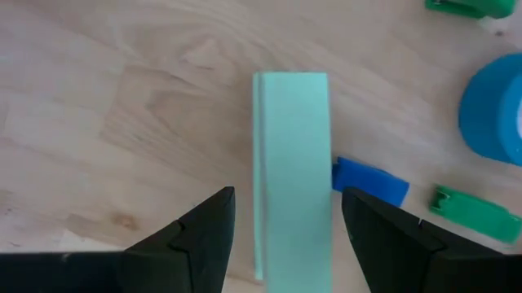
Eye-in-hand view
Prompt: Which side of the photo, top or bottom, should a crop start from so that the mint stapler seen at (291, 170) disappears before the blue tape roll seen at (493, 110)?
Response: bottom

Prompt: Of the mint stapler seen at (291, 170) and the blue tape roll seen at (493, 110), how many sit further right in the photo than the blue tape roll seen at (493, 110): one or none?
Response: none

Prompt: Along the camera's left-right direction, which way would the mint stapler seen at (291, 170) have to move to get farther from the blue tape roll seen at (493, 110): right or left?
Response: left

